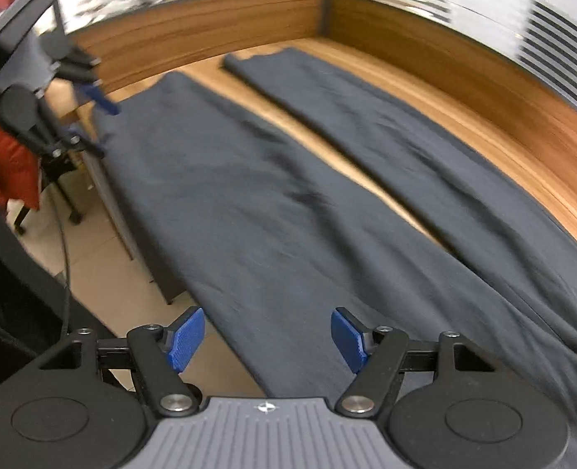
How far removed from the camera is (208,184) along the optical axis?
288mm

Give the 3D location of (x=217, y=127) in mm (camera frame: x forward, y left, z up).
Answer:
(353, 85, 131)

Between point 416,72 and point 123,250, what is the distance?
1.177 metres

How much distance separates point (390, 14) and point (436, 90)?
0.197 meters

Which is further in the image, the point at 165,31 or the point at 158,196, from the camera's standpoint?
the point at 165,31

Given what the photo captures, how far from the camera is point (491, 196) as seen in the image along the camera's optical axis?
0.298 metres

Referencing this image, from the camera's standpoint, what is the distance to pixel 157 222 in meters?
0.263

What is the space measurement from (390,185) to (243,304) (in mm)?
190

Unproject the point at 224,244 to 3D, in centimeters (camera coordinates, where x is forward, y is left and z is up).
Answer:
(24.6, 5.2, -0.8)

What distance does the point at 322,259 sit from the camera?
9.42 inches

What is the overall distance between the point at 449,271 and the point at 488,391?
19.5 cm

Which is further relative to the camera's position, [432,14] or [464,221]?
[432,14]

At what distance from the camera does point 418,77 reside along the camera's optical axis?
54.1cm

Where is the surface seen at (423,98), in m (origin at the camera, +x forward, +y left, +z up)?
(0.455, -0.230, 0.233)

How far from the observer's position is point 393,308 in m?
0.213

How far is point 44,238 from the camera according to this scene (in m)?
1.123

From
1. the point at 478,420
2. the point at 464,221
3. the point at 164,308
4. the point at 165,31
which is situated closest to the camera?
the point at 478,420

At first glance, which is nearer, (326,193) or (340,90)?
(326,193)

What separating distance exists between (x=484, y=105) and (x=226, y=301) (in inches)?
22.41

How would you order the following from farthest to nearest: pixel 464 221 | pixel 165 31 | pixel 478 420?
1. pixel 165 31
2. pixel 464 221
3. pixel 478 420

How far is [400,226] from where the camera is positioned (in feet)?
0.842

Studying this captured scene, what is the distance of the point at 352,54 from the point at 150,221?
547 mm

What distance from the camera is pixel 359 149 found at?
33.5 cm
